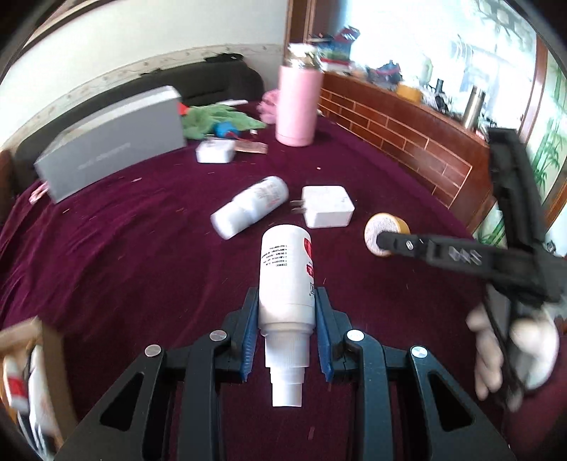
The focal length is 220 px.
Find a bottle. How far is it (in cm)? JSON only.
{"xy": [262, 197], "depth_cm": 20.8}
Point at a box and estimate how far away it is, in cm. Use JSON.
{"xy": [138, 128], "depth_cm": 24.9}
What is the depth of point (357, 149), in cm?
35.1
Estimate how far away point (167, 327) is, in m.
0.14
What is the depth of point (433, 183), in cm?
68.0
